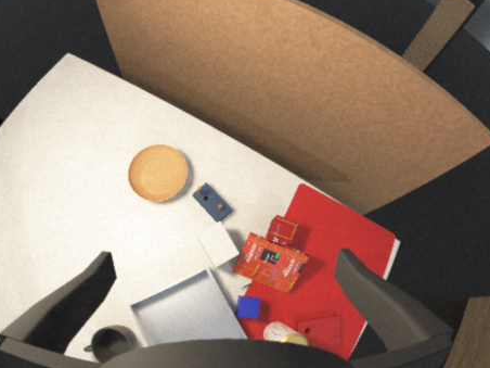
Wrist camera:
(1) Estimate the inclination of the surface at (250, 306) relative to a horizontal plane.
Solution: 0°
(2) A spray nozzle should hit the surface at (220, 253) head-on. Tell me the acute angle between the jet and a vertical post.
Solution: 0°
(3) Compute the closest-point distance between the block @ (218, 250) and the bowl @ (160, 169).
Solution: 98mm
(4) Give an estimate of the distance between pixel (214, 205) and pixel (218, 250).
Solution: 110mm
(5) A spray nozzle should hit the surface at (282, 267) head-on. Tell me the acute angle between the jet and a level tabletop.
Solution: 54°
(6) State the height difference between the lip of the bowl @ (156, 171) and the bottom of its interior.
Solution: 30mm
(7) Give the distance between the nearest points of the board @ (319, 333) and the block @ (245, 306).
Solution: 90mm
